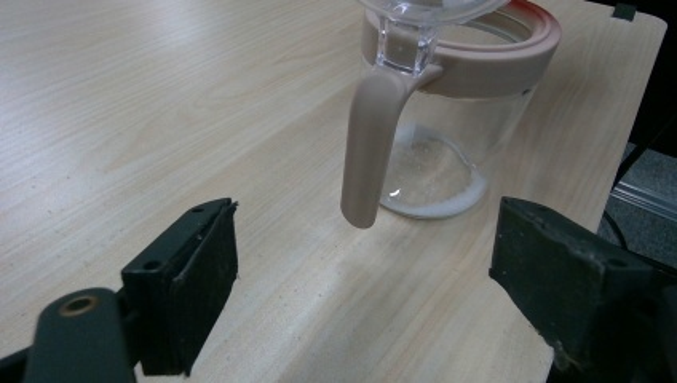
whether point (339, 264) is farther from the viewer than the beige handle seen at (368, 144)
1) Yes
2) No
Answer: 1
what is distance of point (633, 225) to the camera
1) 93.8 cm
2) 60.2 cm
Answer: 1
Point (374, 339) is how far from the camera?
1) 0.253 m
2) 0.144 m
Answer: 2
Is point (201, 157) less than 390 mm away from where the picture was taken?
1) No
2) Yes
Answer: 2
